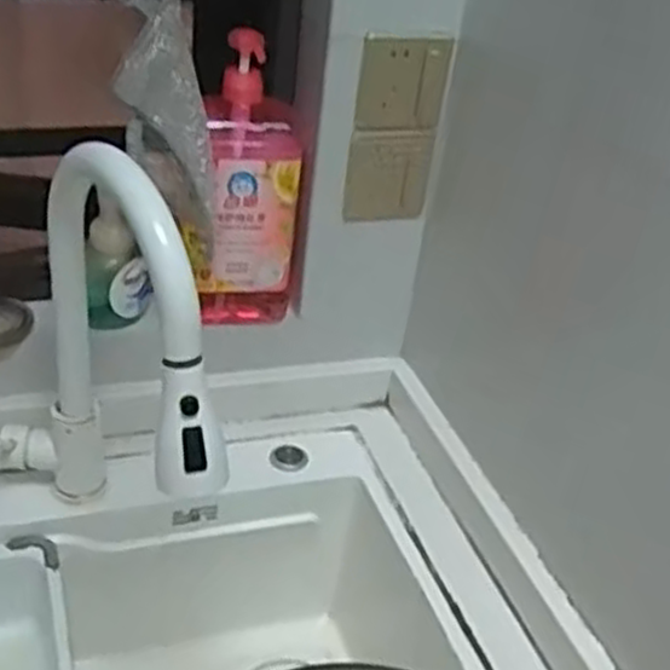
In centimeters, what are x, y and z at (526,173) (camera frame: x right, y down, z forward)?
(19.1, -16.0, 92.8)

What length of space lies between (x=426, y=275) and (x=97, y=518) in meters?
0.421

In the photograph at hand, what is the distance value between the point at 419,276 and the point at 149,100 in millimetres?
345

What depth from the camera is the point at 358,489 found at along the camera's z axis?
3.145 ft

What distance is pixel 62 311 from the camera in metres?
0.783

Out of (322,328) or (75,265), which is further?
(322,328)

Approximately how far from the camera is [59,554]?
868 mm

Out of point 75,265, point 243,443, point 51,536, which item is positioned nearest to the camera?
point 75,265

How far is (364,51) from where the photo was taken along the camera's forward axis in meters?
0.832

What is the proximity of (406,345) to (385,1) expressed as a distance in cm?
37.5

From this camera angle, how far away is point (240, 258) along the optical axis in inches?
35.40

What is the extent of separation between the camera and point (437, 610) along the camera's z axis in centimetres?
81.0

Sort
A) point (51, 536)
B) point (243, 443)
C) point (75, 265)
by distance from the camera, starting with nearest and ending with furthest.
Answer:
point (75, 265) → point (51, 536) → point (243, 443)

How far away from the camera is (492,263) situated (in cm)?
97.1

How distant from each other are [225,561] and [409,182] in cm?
45.5

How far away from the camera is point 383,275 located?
0.980 meters

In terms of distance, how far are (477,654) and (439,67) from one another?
528mm

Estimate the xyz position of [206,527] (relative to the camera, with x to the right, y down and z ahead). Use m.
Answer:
(-0.131, 0.197, 0.929)

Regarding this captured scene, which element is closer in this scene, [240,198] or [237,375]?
[240,198]

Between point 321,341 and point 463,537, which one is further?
point 321,341

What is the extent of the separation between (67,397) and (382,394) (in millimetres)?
364

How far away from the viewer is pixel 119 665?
3.175ft

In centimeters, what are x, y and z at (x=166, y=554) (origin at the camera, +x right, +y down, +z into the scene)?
(-18.3, 23.9, 98.9)
